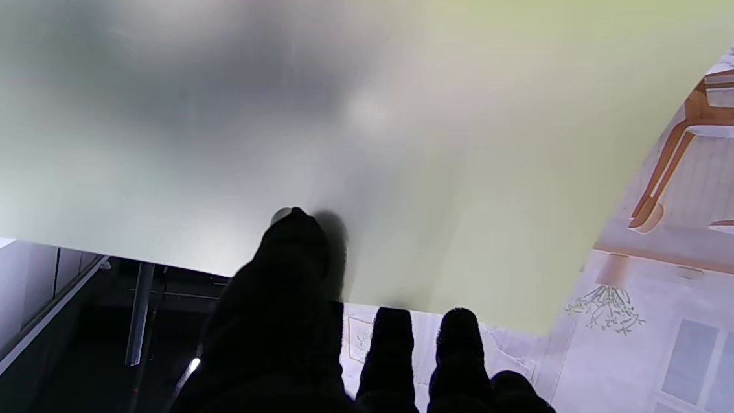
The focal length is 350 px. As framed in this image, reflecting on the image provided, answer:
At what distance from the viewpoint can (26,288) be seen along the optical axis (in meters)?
3.47

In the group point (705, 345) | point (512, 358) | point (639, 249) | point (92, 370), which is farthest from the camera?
point (92, 370)

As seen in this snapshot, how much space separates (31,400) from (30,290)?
108.1 cm

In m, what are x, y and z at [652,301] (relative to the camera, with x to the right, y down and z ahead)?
(0.383, 0.128, 0.452)

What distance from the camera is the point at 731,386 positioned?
366 mm

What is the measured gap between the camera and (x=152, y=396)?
3740 millimetres

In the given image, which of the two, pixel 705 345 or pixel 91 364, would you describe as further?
pixel 91 364

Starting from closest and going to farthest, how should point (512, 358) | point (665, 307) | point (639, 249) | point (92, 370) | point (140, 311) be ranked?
point (665, 307) → point (639, 249) → point (512, 358) → point (140, 311) → point (92, 370)

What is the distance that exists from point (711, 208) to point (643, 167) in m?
0.10

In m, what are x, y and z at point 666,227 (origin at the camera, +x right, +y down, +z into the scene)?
(0.411, 0.028, 0.467)

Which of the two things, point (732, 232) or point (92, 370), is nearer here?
point (732, 232)

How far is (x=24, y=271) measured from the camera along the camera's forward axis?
3380 mm

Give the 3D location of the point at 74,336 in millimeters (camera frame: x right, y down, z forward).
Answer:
(-3410, 1515, 4105)

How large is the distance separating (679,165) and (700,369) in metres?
0.26

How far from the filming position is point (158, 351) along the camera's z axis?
4.21m

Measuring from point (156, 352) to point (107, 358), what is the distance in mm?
483

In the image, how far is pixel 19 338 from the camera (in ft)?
11.10

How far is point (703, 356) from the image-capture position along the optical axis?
39.4 cm

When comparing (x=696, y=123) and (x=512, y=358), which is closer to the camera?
(x=696, y=123)

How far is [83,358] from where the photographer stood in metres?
3.93

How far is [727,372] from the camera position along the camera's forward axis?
37.3 cm

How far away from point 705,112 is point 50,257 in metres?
5.12
